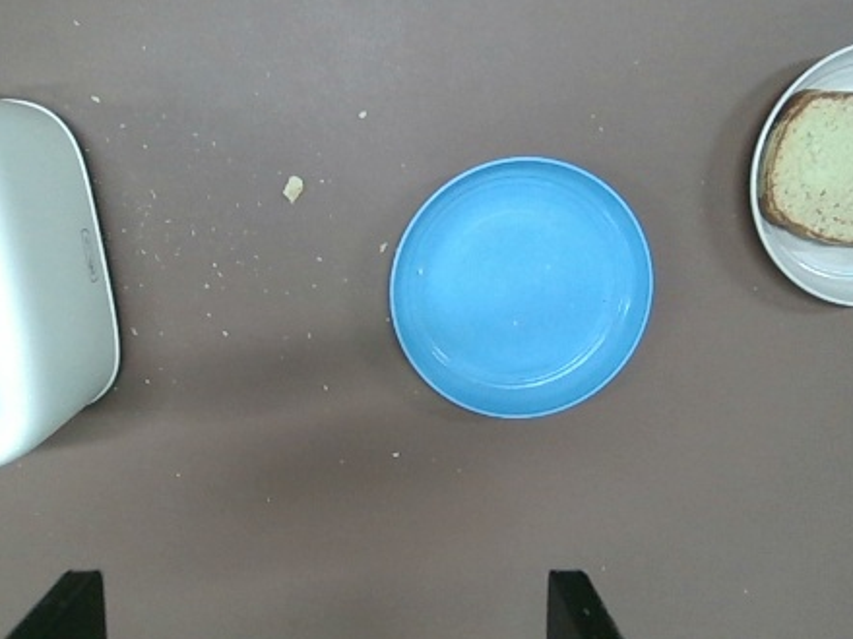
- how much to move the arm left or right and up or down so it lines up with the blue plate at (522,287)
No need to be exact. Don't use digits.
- five inches to the right and one inch up
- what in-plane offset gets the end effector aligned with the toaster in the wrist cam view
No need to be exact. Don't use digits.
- eight inches to the left and two inches up
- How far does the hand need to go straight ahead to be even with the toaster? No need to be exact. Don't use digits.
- eleven inches
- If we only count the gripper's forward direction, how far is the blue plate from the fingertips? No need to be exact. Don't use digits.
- seventeen inches
